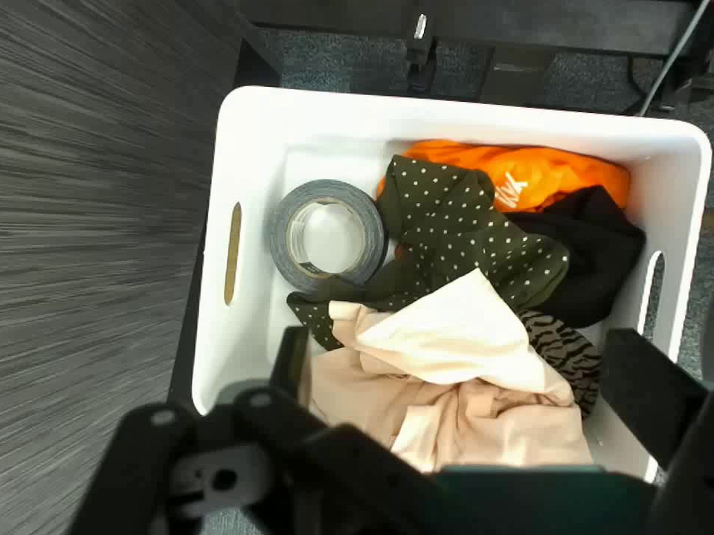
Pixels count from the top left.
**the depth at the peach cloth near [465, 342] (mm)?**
Approximately 479 mm

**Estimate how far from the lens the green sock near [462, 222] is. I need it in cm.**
Approximately 52 cm

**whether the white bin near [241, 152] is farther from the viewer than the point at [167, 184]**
No

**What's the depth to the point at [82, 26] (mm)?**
Approximately 622 mm

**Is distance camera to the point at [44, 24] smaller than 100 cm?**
Yes

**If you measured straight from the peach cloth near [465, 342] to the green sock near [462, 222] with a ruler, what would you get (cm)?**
Approximately 12 cm

